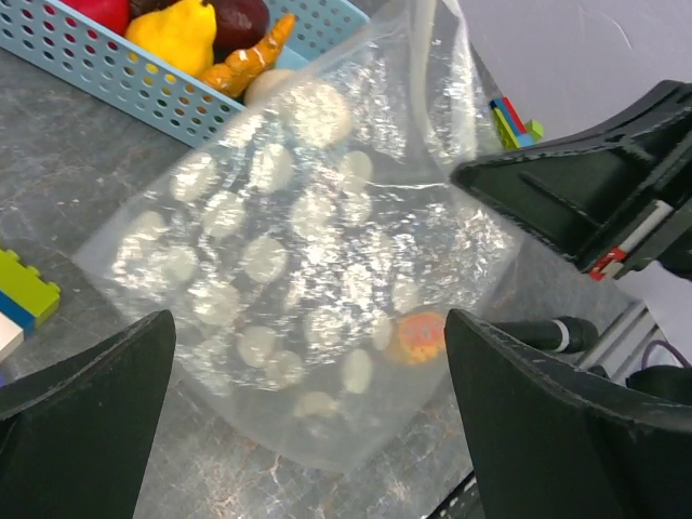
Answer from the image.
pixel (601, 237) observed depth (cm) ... 25.3
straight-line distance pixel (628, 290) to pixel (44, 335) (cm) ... 79.6
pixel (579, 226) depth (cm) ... 26.4
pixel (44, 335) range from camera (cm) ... 29.8
